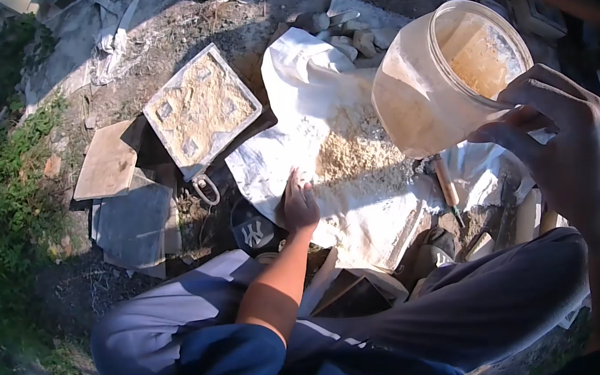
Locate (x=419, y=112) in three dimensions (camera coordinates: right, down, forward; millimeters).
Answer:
(105, -68, 218)

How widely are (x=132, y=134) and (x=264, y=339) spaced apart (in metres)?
0.68

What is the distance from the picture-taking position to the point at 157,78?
2.341 ft

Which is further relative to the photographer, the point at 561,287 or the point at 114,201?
the point at 114,201

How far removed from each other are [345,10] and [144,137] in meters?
0.68

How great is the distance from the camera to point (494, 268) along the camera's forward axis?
36.3cm

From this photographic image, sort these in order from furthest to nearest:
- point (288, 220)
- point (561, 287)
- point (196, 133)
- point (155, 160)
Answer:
point (155, 160) → point (288, 220) → point (196, 133) → point (561, 287)

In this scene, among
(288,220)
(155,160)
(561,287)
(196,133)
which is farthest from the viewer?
(155,160)

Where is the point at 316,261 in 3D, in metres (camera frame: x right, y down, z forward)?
(0.040, 0.184, 0.652)

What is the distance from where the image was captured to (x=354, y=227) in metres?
0.65

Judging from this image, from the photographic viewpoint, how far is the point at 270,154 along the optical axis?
0.58 metres

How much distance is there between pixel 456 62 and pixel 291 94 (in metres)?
0.44

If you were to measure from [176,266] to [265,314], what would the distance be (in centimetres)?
45.1

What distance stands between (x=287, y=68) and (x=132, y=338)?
0.61 metres

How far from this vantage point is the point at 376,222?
647mm

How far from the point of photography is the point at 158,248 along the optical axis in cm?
64.1

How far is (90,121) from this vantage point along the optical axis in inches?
28.65

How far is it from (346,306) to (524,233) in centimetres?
58.8

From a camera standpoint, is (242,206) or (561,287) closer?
(561,287)

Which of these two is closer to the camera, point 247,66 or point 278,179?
point 278,179

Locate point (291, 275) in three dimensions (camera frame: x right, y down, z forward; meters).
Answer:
(-0.017, 0.152, 0.455)

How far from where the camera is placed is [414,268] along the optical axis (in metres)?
0.65

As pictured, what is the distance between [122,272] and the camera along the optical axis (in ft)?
2.33
